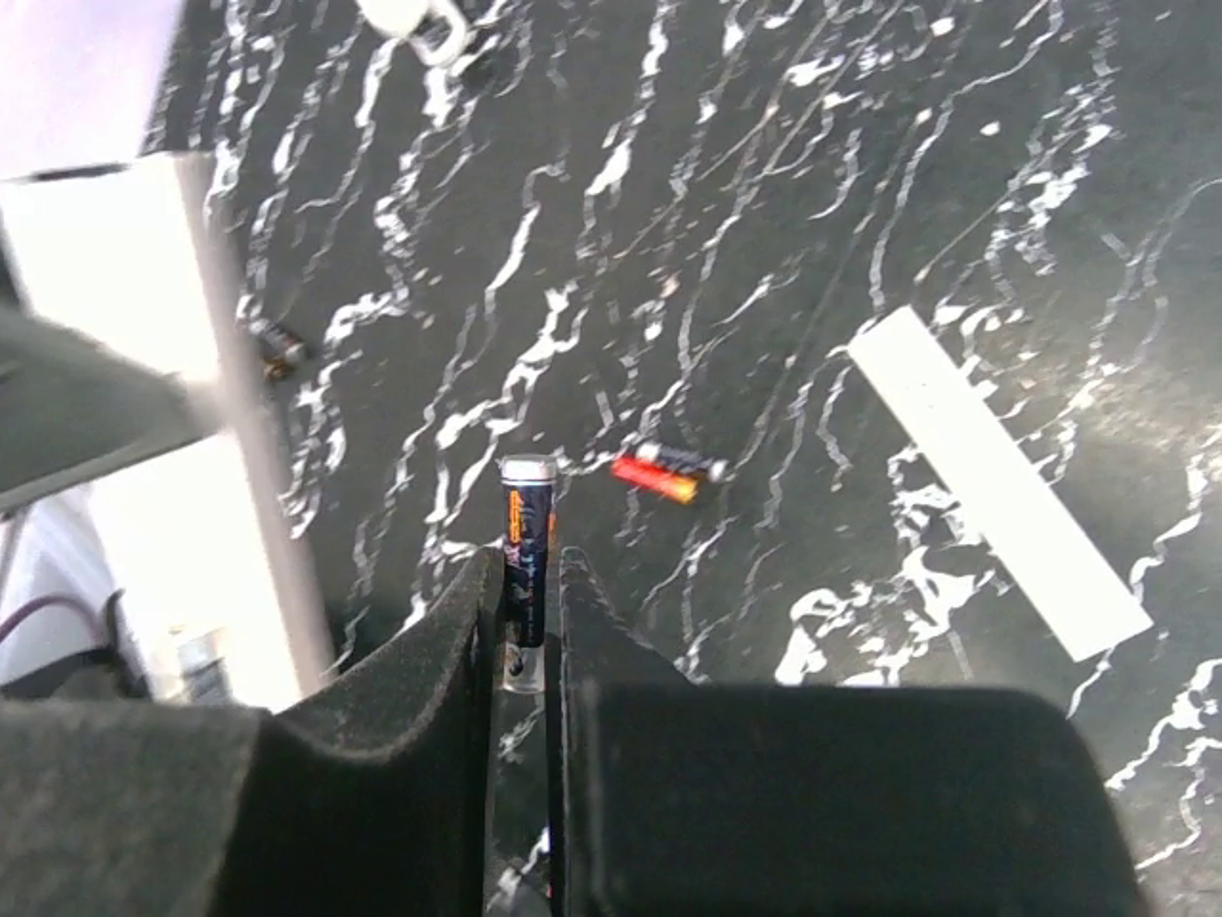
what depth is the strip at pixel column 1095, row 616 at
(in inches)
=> 12.2 inches.
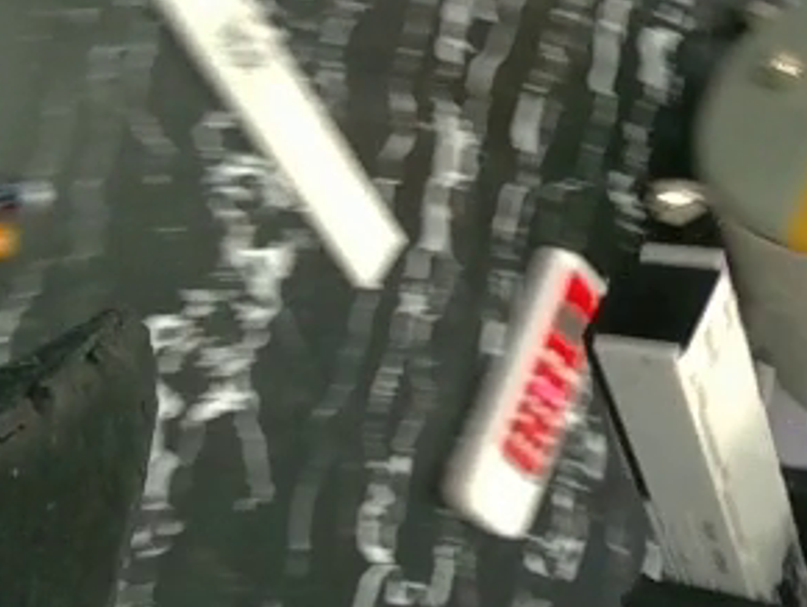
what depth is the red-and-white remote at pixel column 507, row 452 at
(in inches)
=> 21.8 inches.
